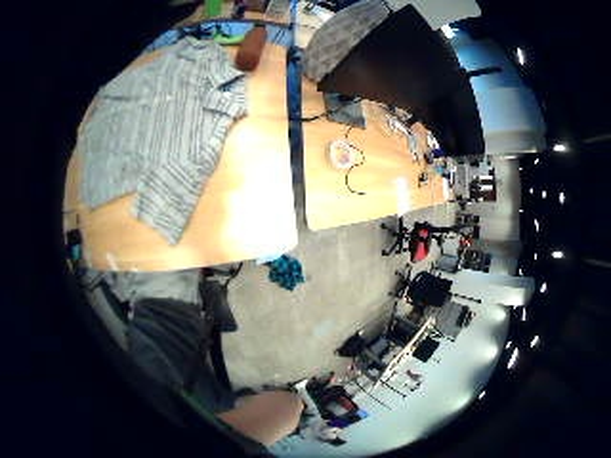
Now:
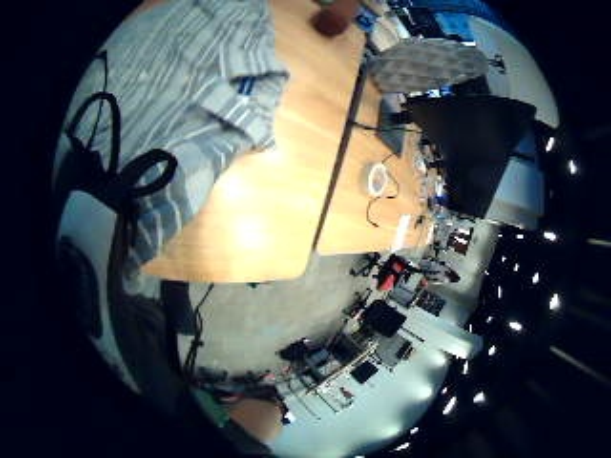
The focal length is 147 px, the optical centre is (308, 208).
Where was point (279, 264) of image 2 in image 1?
[274, 240]
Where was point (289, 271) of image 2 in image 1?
[284, 245]
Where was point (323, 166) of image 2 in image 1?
[282, 162]
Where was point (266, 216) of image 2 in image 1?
[251, 207]
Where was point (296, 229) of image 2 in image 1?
[278, 211]
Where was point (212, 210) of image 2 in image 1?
[217, 212]
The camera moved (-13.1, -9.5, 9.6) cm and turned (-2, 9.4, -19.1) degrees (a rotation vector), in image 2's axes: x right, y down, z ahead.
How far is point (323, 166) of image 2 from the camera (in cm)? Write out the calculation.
In image 1: (282, 162)
Lens distortion: small
With the camera's turn undone = (282, 162) rotated by (2, -9.4, 19.1) degrees = (275, 144)
Parallax in x = 275 - 323 = -48 px
Pixels from centre = 275 - 308 = -33 px
Depth = (focal length * move right - pixels from centre * move ahead) / parallax = (147 * (-13.1) - (-33) * 9.6) / (-48) = (-1925.7 - (-316.8)) / (-48) = -1608.9 / (-48) = 33.5 cm
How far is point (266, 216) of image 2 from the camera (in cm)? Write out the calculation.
In image 1: (251, 207)
Lens distortion: small
With the camera's turn undone = (251, 207) rotated by (2, -9.4, 19.1) degrees = (226, 177)
Parallax in x = 226 - 266 = -40 px
Pixels from centre = 226 - 308 = -82 px
Depth = (focal length * move right - pixels from centre * move ahead) / parallax = (147 * (-13.1) - (-82) * 9.6) / (-40) = (-1925.7 - (-787.2)) / (-40) = -1138.5 / (-40) = 28.5 cm
